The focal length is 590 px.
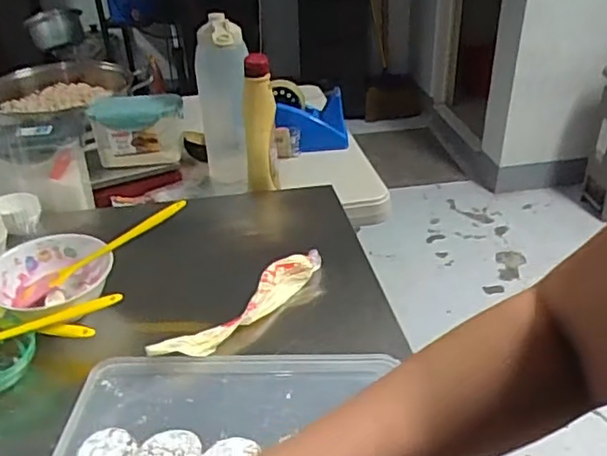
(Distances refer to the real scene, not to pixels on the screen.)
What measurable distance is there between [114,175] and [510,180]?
178.1 cm

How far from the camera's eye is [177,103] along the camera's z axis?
37.84 inches

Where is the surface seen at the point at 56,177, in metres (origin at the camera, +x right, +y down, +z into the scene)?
(-0.352, -0.072, 0.851)

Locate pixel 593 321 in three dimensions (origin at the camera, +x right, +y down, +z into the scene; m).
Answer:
(0.145, 0.047, 0.295)

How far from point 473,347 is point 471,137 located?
2.579m

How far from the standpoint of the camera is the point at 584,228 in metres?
2.063

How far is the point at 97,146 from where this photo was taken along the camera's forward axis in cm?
97.1

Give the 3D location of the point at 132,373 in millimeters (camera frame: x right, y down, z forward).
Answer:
(-166, 141, 574)

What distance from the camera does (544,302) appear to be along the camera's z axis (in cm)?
31.0

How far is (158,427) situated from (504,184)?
6.783ft

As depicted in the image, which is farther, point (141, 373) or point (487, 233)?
point (487, 233)

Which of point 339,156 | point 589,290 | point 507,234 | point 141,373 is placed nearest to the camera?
point 589,290

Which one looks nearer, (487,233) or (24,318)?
(24,318)

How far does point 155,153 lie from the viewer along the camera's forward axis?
0.966m

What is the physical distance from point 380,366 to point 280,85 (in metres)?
0.654

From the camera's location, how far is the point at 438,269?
1.974 m

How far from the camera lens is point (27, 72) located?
1.299m

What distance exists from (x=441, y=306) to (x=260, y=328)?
1.247 m

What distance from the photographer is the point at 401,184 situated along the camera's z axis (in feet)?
8.036

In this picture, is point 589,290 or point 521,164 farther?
point 521,164

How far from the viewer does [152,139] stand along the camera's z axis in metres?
0.951

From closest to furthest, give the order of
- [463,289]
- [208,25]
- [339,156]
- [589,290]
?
[589,290], [208,25], [339,156], [463,289]

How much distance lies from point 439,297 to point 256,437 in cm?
139.8
